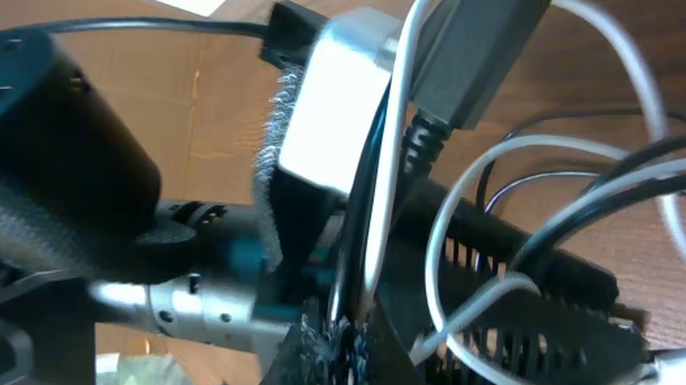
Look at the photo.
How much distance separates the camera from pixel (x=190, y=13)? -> approx. 97.8 cm
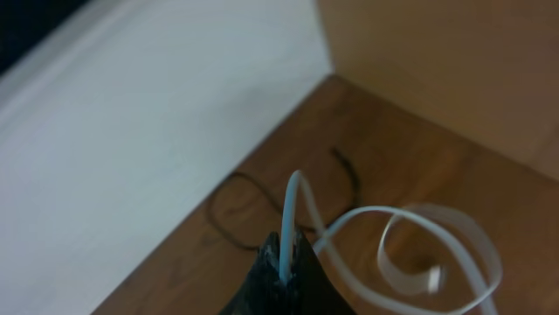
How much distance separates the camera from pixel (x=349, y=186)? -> approx. 52.5 cm
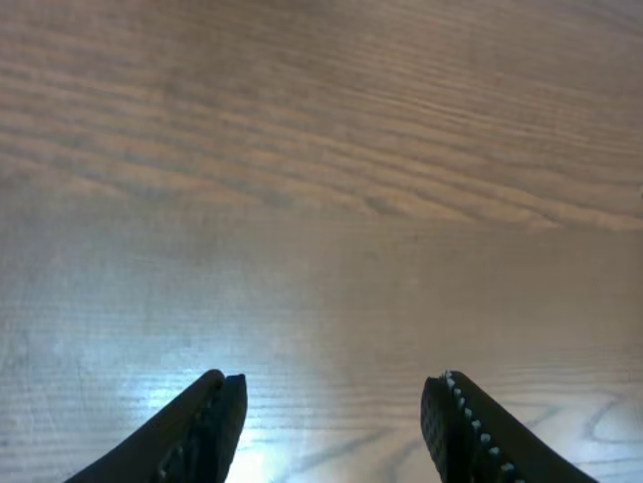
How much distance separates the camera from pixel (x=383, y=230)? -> approx. 34.4 cm
